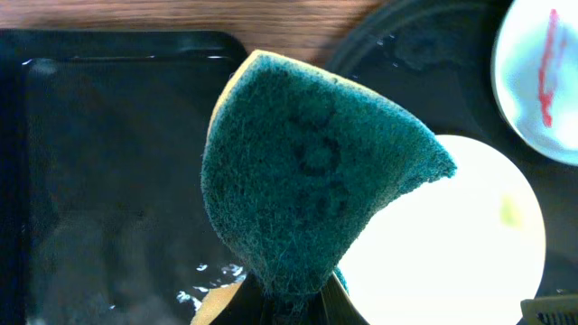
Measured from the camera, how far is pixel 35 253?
0.23m

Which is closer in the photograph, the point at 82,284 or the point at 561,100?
the point at 82,284

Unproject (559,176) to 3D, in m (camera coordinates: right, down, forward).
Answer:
(0.256, 0.013, 0.277)

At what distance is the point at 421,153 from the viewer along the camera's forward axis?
0.227ft

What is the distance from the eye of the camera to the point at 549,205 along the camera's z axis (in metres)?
0.28

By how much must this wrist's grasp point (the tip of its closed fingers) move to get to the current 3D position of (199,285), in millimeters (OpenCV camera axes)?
(-74, 67, 144)

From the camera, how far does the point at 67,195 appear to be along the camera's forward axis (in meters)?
0.23

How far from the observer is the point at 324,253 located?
69mm

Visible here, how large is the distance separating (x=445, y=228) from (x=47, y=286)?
1.091 feet

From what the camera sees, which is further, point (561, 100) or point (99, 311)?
point (561, 100)

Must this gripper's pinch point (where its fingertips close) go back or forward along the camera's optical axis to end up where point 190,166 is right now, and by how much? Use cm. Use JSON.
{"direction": "forward", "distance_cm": 14.3}

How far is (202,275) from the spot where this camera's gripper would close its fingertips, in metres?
0.17

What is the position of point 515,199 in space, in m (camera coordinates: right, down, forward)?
(0.201, 0.033, 0.260)

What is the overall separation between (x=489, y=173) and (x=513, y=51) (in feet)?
0.35

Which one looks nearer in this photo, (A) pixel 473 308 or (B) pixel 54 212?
(B) pixel 54 212

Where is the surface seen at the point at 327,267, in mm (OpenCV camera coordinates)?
(9, 25, 70)

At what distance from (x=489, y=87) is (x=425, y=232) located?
0.480 ft

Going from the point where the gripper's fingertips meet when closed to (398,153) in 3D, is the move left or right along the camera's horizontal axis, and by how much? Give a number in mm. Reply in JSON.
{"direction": "right", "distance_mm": 26}

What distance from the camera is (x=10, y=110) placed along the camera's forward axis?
218 mm

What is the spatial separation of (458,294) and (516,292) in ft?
0.17

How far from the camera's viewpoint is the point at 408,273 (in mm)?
258

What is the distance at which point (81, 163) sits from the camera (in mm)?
230

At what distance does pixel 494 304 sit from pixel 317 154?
296mm

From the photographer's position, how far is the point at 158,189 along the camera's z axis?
236mm

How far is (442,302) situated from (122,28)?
1.188 ft
